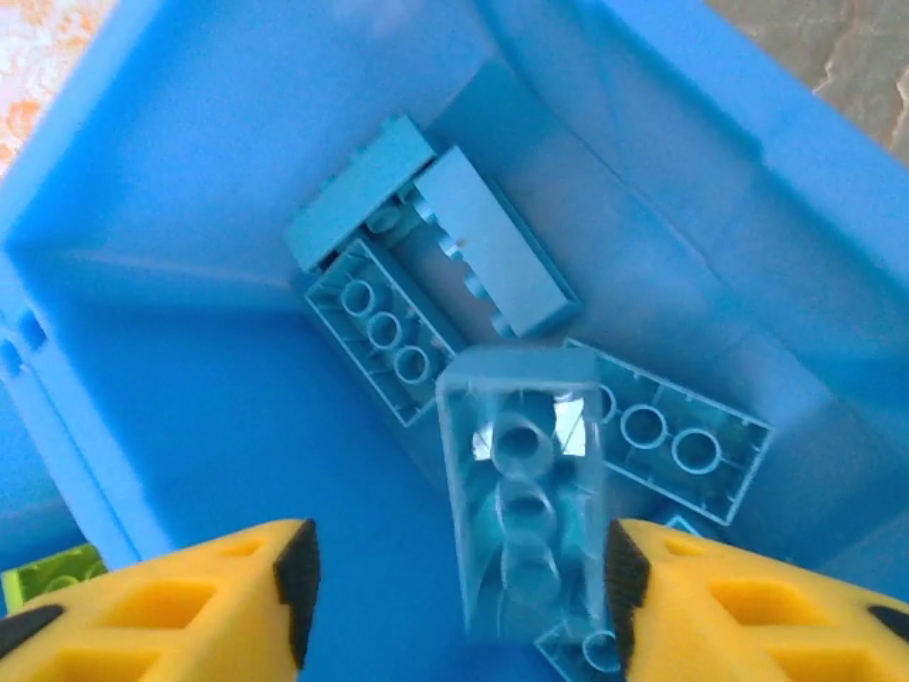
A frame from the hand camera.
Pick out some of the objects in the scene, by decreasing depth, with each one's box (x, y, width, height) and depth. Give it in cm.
- green toy brick: [1, 544, 106, 70]; 21.0 cm
- blue toy brick: [305, 237, 159, 189]; 19.9 cm
- blue toy brick: [285, 117, 150, 154]; 18.9 cm
- blue toy brick: [413, 148, 166, 189]; 17.2 cm
- blue toy brick: [597, 351, 174, 175]; 16.4 cm
- blue plastic bin: [0, 0, 909, 682]; 13.7 cm

